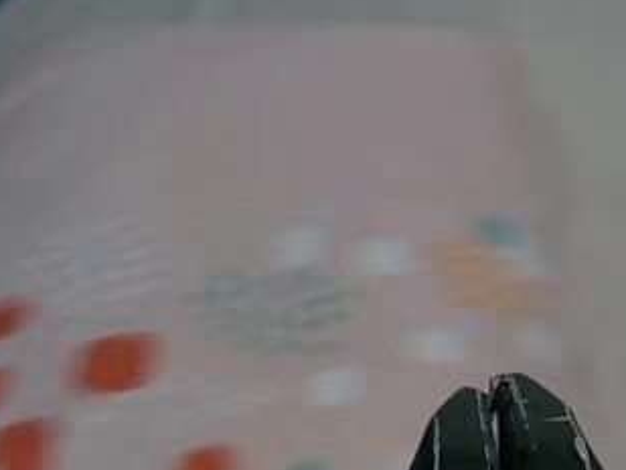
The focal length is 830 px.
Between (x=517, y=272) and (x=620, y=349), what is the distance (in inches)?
5.06

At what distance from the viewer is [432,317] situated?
0.330 metres

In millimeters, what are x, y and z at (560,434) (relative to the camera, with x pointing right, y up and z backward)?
(26, -21, -84)

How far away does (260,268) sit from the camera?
35.0 centimetres

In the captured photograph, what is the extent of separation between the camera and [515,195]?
432mm

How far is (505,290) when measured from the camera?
360 millimetres

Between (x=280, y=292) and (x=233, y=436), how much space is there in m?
0.070

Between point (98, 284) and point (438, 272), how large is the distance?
139 millimetres

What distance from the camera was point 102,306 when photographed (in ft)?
1.120

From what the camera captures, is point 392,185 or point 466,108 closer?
point 392,185

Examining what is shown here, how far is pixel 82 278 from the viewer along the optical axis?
0.356m

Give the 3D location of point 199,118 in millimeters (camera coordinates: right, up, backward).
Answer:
(-57, 59, -442)

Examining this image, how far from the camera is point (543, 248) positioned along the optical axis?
0.412 metres

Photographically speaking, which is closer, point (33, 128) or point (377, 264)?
point (377, 264)

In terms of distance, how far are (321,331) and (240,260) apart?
0.054 metres

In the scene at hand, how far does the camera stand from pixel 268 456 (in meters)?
0.279

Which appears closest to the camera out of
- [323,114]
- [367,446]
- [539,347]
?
[367,446]

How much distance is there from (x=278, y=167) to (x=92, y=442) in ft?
0.537

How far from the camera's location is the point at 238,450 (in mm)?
281

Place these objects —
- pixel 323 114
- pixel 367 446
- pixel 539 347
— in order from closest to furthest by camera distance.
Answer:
pixel 367 446 < pixel 539 347 < pixel 323 114

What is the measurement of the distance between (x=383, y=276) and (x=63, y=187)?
6.29 inches

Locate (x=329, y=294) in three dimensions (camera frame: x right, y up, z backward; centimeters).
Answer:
(0.7, -2.4, -33.6)

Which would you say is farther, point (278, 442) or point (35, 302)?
point (35, 302)
